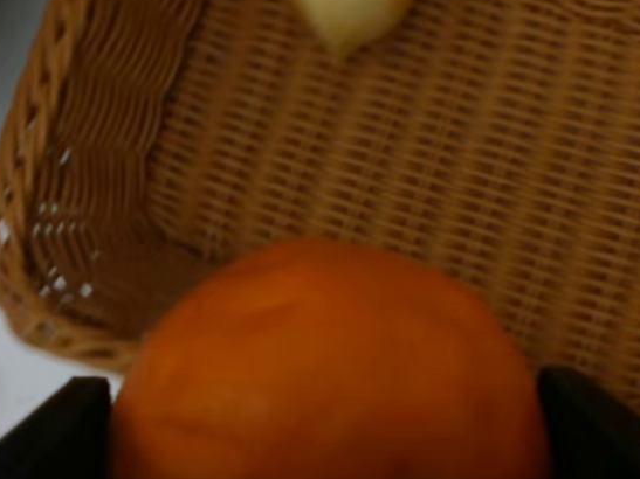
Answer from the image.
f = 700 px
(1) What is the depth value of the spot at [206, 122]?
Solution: Around 253 mm.
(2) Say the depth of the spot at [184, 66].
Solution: Around 253 mm.
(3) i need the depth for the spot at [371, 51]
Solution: Around 253 mm.
